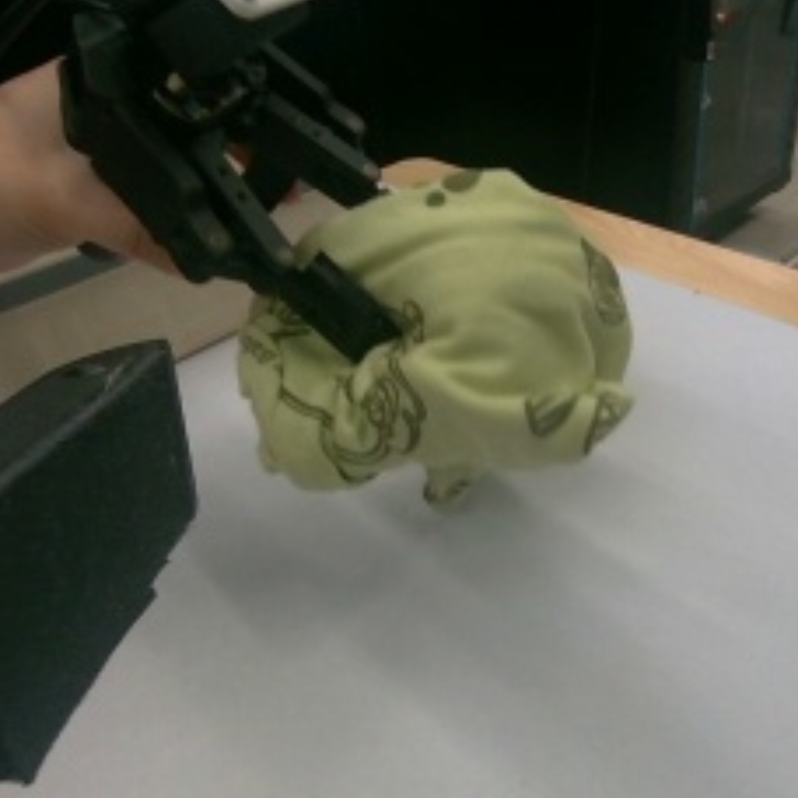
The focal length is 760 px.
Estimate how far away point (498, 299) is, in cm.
23.9
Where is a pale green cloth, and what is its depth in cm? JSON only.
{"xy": [488, 393], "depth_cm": 23.0}
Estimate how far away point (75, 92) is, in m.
0.232
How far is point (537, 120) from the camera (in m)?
1.499
